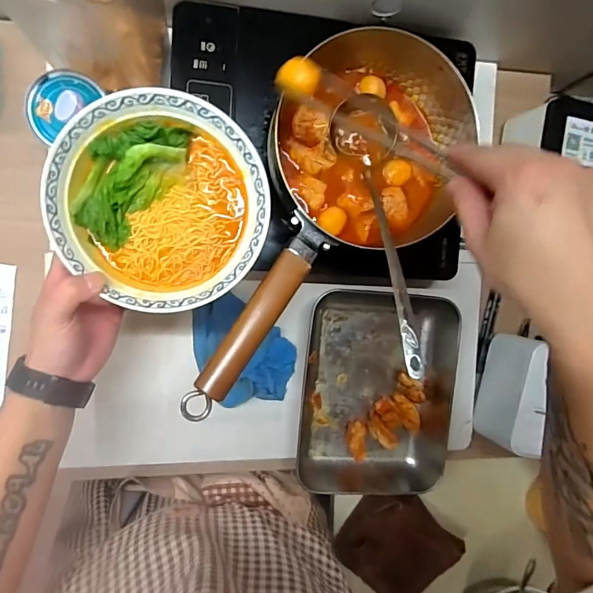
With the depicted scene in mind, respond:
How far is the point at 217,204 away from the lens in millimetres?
395

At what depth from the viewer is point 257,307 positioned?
1.262 feet

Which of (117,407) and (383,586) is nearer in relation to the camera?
(117,407)

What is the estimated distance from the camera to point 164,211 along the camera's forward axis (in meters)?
0.385

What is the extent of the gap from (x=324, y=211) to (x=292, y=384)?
0.233m

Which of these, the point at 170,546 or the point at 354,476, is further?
the point at 354,476

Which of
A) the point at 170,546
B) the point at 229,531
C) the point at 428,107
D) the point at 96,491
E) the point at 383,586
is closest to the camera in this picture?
the point at 170,546

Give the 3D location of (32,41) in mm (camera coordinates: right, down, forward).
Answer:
(-301, -289, 474)

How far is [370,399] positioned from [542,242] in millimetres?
371

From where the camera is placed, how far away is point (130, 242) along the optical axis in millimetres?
379

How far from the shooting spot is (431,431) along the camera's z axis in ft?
1.896

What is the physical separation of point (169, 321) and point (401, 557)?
52.5cm

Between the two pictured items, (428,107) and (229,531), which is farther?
(428,107)

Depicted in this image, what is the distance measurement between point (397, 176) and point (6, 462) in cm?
46.3

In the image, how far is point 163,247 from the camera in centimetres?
38.7

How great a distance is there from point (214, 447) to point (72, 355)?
0.803ft

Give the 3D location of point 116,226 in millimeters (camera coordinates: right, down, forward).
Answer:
(-162, -62, 376)

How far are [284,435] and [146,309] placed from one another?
11.08 inches

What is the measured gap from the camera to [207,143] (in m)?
0.392

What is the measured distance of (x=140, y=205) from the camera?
15.02 inches

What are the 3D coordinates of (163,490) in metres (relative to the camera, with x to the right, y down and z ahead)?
(-0.164, 0.239, 0.508)

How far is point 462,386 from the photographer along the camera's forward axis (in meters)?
0.629

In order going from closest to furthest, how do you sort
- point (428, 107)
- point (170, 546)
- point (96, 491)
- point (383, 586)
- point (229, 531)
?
point (170, 546) → point (229, 531) → point (428, 107) → point (96, 491) → point (383, 586)
